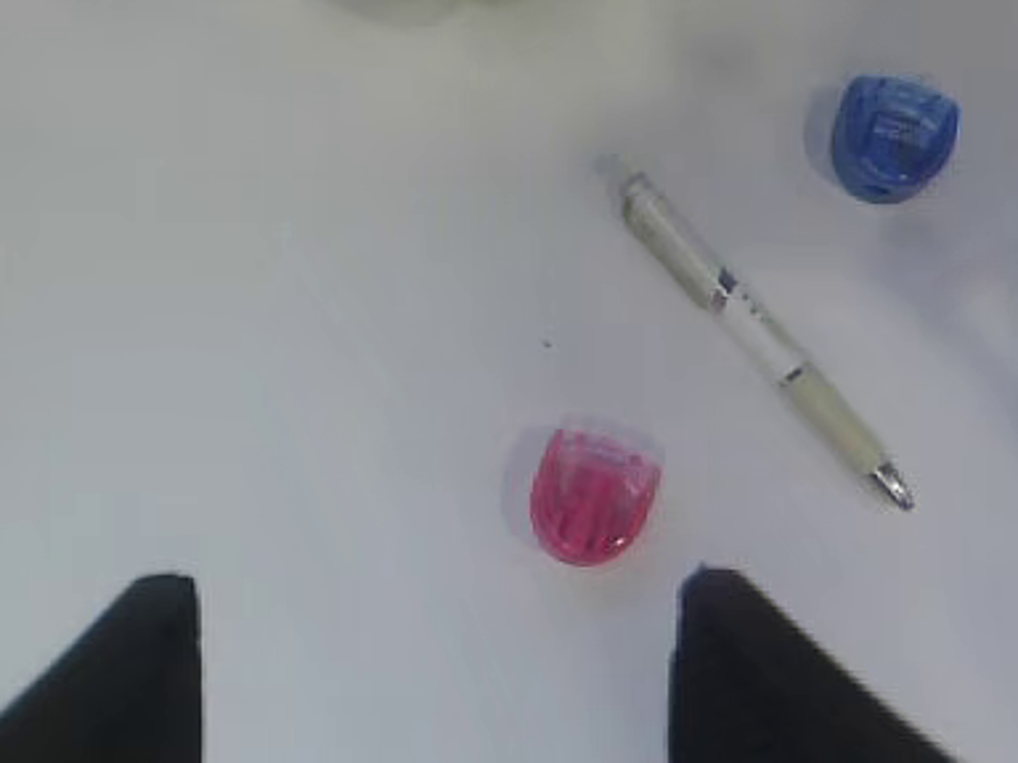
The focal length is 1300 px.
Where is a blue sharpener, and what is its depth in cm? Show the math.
Position in the image: (897, 125)
Endpoints: (877, 203), (908, 80)
Span in the image = √((908 - 877)² + (203 - 80)²) = 127 px
True span ≈ 4.2 cm
Distance = focal length · true span / span in the image = 1300 · 4.2 / 127 = 43.0 cm
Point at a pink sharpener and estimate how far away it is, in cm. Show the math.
Position in the image: (597, 483)
Endpoints: (564, 559), (615, 439)
Span in the image = √((615 - 564)² + (559 - 439)²) = 130 px
True span ≈ 4.3 cm
Distance = focal length · true span / span in the image = 1300 · 4.3 / 130 = 43.0 cm
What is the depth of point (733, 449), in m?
0.43
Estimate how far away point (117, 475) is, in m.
0.43
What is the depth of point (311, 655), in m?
0.41
